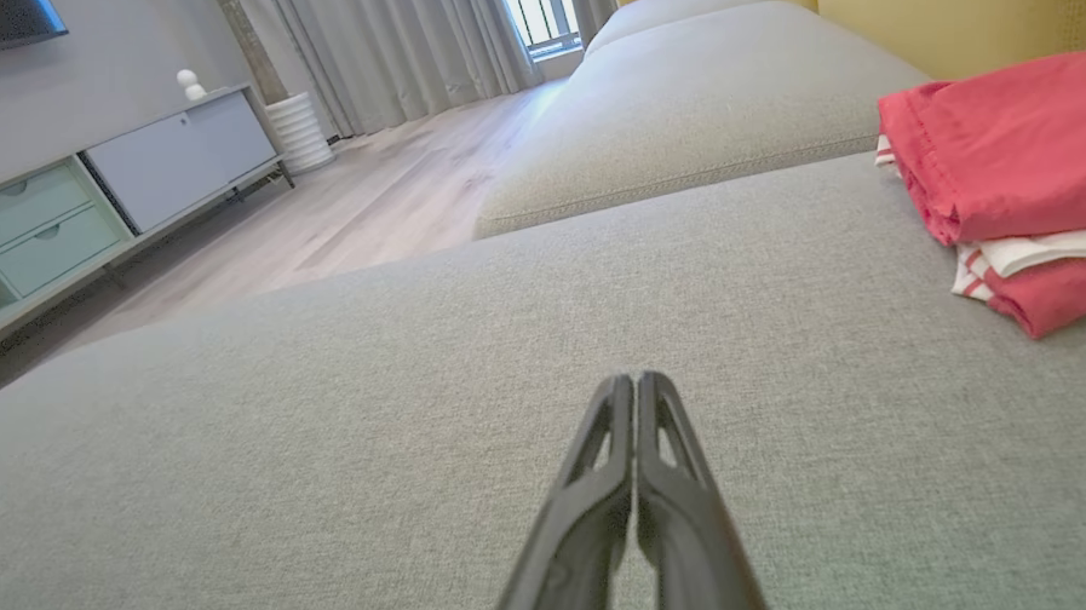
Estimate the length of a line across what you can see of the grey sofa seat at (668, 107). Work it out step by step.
True span: about 47.4 cm
Edge pixels: (524, 140), (893, 57)
Span in the image = sqrt((893 - 524)^2 + (140 - 57)^2) = 378 px
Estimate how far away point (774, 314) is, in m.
0.262
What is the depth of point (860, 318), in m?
0.246
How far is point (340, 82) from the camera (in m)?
3.679
